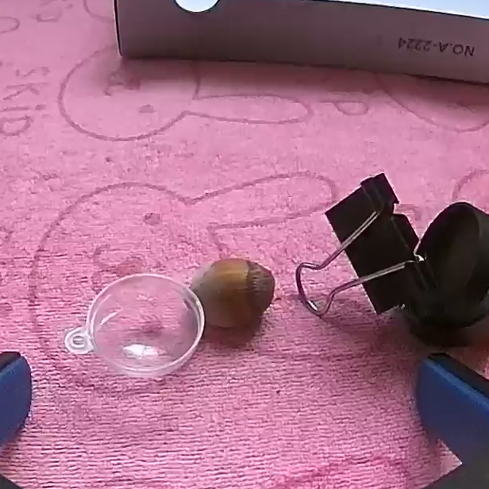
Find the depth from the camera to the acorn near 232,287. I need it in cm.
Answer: About 15.9 cm.
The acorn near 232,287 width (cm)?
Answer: About 2.1 cm.
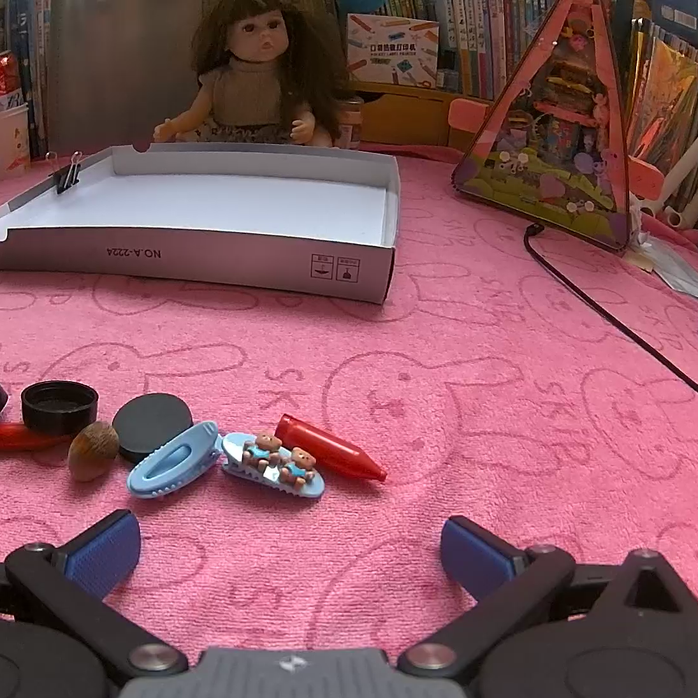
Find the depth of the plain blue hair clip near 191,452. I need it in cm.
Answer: About 16.7 cm.
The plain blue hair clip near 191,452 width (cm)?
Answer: About 1.6 cm.
